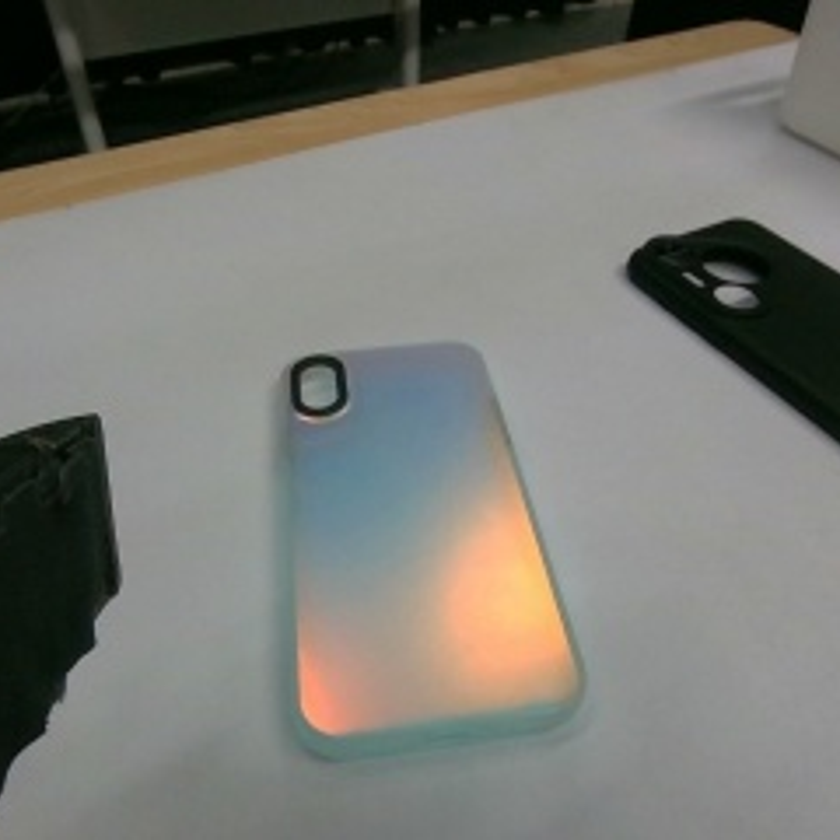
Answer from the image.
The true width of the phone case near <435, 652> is 2.9 inches.
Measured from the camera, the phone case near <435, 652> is 8.1 inches away.
